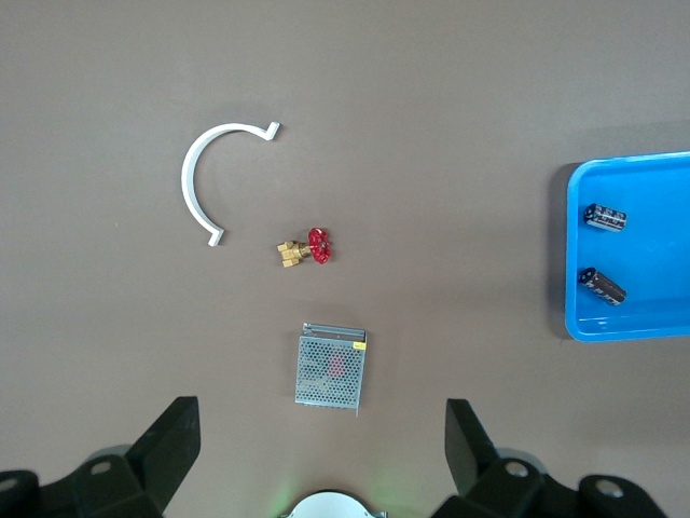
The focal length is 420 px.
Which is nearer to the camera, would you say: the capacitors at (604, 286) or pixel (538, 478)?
Pixel (538, 478)

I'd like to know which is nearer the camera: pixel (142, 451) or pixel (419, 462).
Pixel (142, 451)

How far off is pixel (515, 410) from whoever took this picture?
674 millimetres

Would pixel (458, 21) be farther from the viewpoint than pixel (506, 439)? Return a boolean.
False

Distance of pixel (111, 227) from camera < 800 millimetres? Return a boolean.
True

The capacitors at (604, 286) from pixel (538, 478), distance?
594 millimetres

